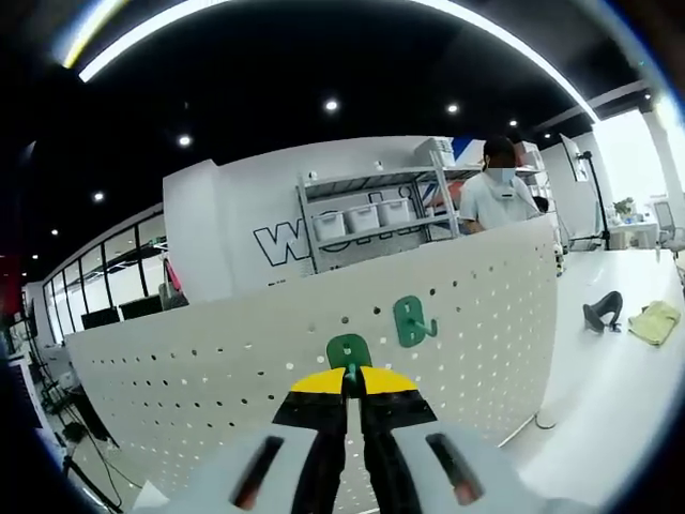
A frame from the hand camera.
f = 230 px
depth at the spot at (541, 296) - 0.221 m
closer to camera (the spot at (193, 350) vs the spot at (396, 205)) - the spot at (193, 350)
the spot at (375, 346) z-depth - 0.172 m
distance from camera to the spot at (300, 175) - 1.976 m
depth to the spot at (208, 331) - 0.146 m
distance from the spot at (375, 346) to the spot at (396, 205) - 2.112 m
